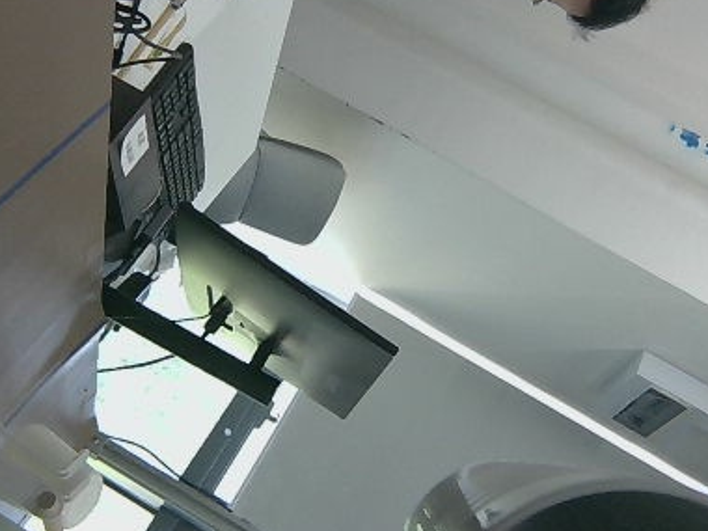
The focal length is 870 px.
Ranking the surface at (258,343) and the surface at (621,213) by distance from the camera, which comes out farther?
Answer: The surface at (621,213)
